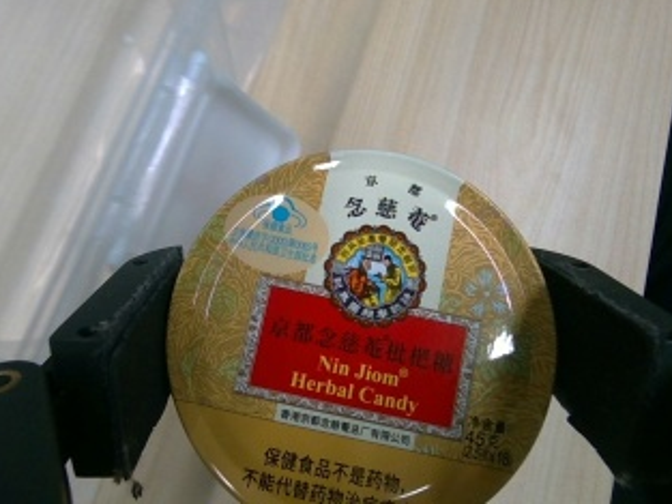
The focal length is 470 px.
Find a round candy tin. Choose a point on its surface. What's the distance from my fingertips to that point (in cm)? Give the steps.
Where the fingertips would meet: pixel (351, 277), depth ≈ 11.4 cm
Round candy tin: pixel (363, 327), depth ≈ 7.6 cm
Ahead = object depth - fingertip depth = 7.6 - 11.4 = -3.8 cm
Right of the fingertips ≈ -0.1 cm
Down from the fingertips ≈ 0.6 cm
Straight-line distance = sqrt(ahead^2 + right^2 + down^2) = sqrt((-3.8)^2 + (-0.1)^2 + 0.6^2) = 3.8 cm
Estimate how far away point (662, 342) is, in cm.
6.4
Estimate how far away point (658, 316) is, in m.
0.069
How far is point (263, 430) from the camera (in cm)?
7.5
